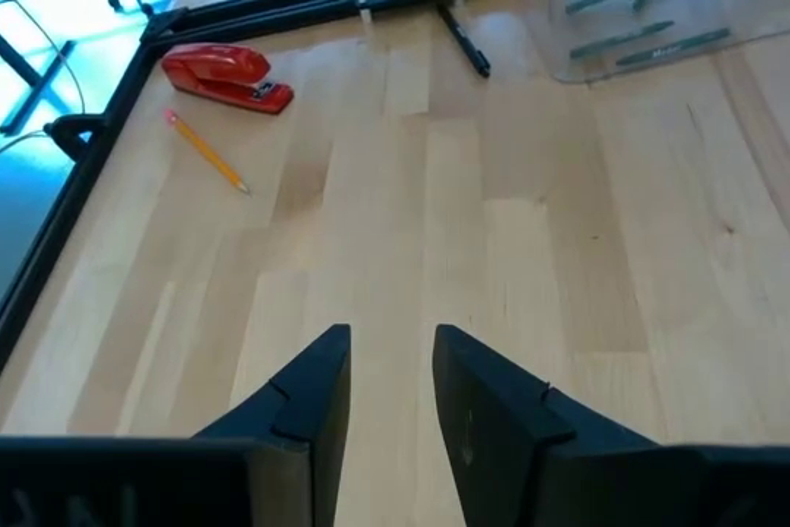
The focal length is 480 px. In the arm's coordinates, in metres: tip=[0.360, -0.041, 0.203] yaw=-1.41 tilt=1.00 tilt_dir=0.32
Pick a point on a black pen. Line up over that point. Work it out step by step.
Black pen: at (474, 56)
Going straight down, the gripper lands at: (459, 509)
Gap right in the picture ≈ 0.072 m
Gap up in the picture ≈ 0.395 m
Picture right, in the arm's axes = (cos(yaw), sin(yaw)) = (cos(-1.41), sin(-1.41)) = (0.160, -0.987)
Picture up, in the arm's axes = (-sin(yaw), cos(yaw)) = (0.987, 0.160)
Move = gap right · picture right + gap up · picture up = 0.072 · (0.160, -0.987) + 0.395 · (0.987, 0.160) = (0.401, -0.008) m
Goal = tip + move = (0.360, -0.041) + (0.401, -0.008) = (0.761, -0.049) m
Length of the move = √(0.401² + (-0.008)²) = 0.401 m
Lined up before moving (within 0.02 m)? 0.401 ≥ 0.02, so no
